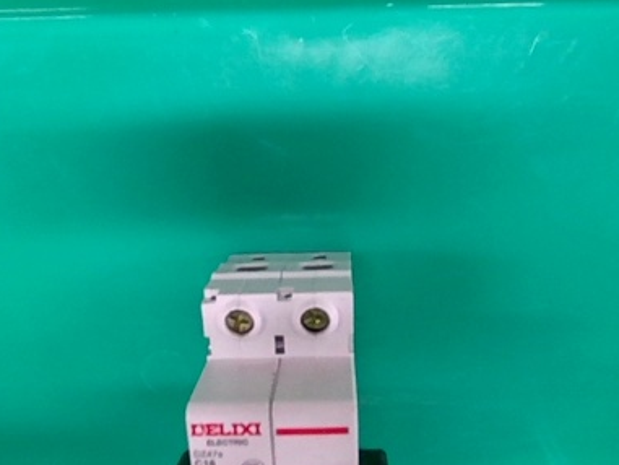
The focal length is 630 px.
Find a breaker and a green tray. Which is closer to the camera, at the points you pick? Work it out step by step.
Breaker: at (272, 410), depth ≈ 13.3 cm
Green tray: at (545, 93), depth ≈ 17.1 cm
Compare the depths: 13.3 < 17.1
Closer: breaker
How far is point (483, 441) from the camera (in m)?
0.20
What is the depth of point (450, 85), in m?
0.17
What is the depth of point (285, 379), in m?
0.14
